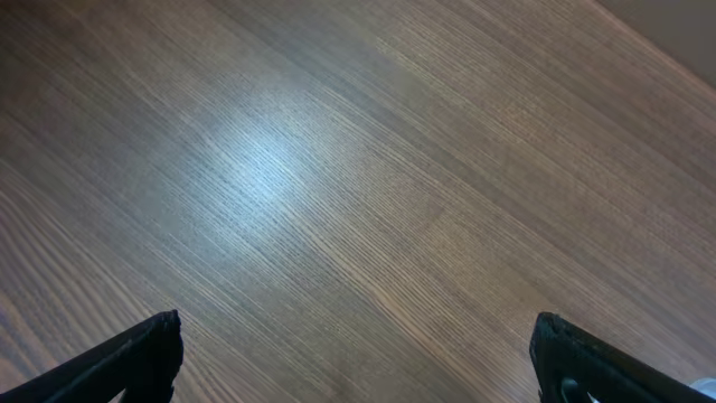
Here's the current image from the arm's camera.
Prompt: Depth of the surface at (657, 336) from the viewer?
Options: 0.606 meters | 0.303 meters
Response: 0.303 meters

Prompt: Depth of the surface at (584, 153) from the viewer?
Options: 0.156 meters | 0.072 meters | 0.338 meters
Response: 0.338 meters

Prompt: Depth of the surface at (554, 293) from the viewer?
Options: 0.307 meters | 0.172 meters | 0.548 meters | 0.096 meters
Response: 0.307 meters

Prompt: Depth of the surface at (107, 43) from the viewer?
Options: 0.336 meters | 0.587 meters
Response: 0.336 meters

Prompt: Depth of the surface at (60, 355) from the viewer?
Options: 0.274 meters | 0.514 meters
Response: 0.274 meters

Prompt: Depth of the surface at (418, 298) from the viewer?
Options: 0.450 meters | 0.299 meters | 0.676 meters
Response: 0.299 meters

